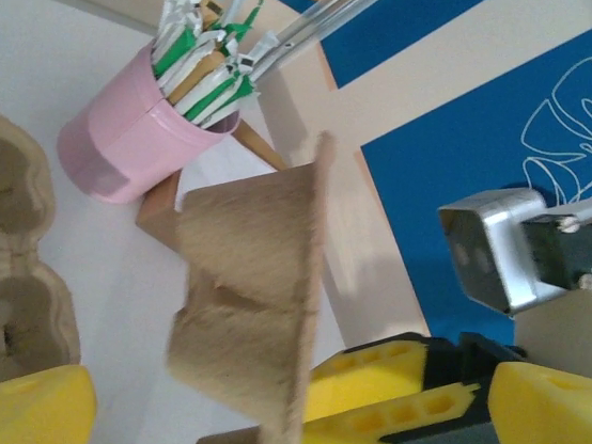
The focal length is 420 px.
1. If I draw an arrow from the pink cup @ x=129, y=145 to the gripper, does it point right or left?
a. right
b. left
a
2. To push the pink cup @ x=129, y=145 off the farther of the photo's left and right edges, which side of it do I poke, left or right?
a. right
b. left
b
